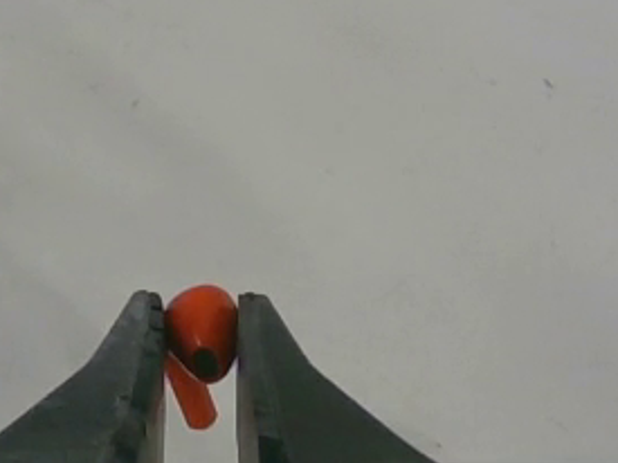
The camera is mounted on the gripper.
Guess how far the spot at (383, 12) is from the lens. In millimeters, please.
515 mm
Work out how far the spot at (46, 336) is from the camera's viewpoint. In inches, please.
18.3 in
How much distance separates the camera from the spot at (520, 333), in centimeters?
40.9 cm
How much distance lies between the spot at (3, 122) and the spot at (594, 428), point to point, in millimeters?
388 mm
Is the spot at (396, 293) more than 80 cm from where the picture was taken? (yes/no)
no
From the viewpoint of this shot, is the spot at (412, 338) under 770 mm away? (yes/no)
yes
